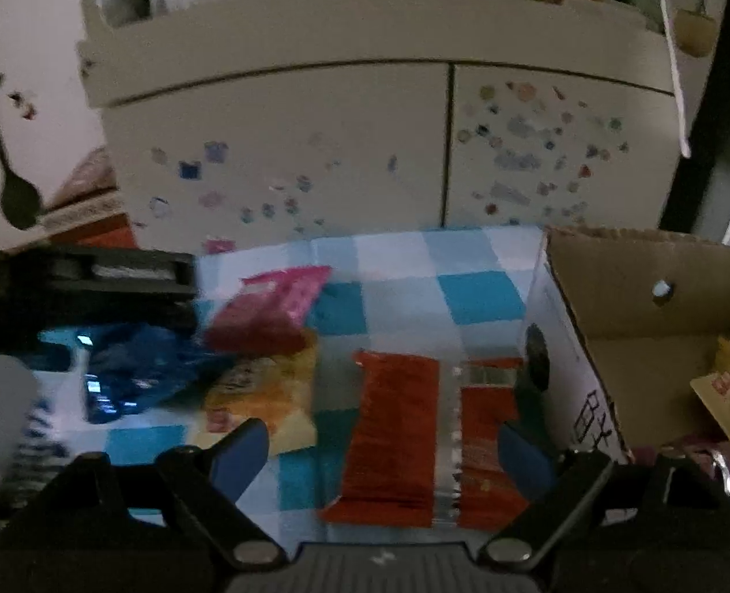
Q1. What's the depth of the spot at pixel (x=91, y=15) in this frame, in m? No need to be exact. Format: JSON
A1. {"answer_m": 0.21}

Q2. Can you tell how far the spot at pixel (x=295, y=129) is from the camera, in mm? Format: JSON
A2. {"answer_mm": 293}

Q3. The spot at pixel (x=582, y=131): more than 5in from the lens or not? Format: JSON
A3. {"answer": true}

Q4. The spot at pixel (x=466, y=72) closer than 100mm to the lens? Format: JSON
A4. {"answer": false}

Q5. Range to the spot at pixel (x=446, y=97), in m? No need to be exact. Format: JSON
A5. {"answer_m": 0.29}

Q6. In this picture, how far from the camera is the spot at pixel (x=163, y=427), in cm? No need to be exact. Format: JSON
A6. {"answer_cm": 21}

